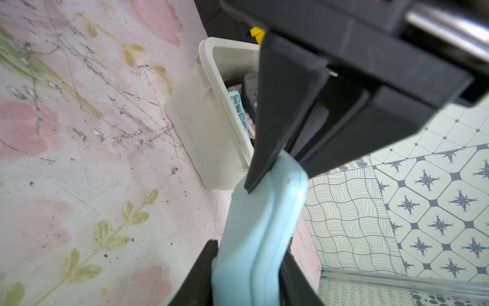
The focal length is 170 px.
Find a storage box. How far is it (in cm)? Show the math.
Location: (209, 124)
Edge pixels: (205, 187), (214, 37)
Size in pixels = sqrt((214 - 205)^2 + (187 - 37)^2) = 150 px
Real size ≈ 22.2 cm
Distance = focal length * real size / size in pixels = 170 * 22.2 / 150 = 25.2 cm
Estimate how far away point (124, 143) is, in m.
0.24
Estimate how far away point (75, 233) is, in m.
0.18
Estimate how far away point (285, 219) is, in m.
0.06
